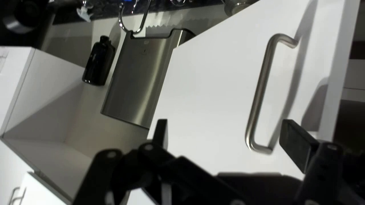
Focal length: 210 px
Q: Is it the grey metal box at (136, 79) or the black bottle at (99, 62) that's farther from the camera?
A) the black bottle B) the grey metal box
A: A) the black bottle
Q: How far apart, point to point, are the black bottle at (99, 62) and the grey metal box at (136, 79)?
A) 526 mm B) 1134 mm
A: A) 526 mm
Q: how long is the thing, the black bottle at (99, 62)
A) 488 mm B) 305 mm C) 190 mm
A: B) 305 mm
